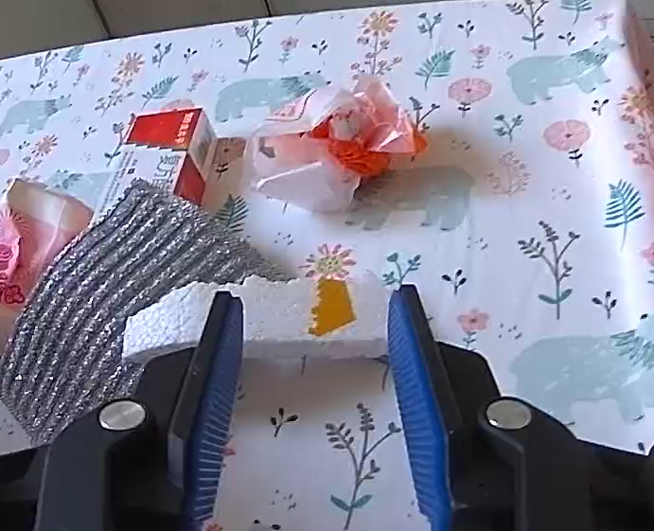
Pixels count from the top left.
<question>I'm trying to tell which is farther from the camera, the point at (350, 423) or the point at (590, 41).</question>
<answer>point at (590, 41)</answer>
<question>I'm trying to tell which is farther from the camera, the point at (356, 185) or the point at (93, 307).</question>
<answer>point at (356, 185)</answer>
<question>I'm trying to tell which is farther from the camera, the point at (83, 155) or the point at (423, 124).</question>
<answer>point at (83, 155)</answer>
